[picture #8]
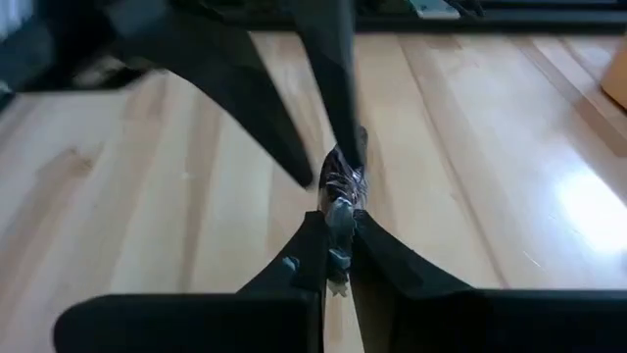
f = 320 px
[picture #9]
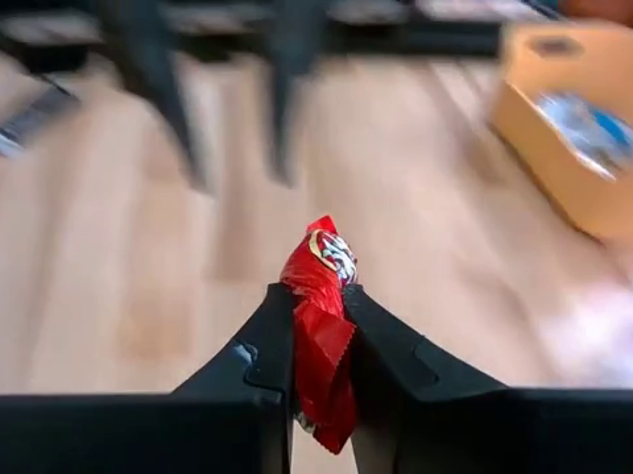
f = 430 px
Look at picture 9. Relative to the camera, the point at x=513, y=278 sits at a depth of 0.31 m.
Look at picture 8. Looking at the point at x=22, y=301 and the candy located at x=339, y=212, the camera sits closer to the candy located at x=339, y=212.
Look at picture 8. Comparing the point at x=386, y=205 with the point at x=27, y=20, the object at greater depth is the point at x=386, y=205.
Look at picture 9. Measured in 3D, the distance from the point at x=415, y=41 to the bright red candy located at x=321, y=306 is 0.48 m.
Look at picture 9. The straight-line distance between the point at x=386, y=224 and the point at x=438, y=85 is 0.22 m.
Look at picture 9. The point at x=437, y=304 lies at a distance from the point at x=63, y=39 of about 0.26 m.
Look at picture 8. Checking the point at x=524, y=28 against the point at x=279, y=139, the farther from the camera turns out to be the point at x=524, y=28.
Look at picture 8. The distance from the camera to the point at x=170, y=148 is 0.25 m.
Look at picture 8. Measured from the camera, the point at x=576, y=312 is 0.04 m away.
